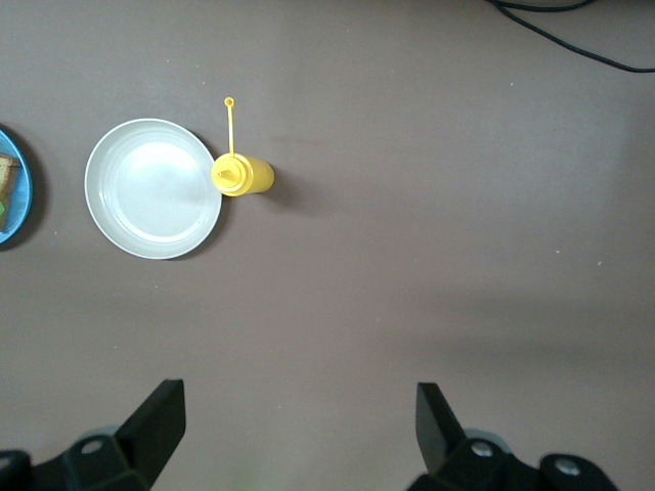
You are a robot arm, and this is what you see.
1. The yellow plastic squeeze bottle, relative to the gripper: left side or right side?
To center on the yellow plastic squeeze bottle, the arm must translate left.
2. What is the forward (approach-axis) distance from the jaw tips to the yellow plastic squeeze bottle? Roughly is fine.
Counting only the direction the gripper points, the yellow plastic squeeze bottle is ahead of the jaw tips by 284 millimetres.
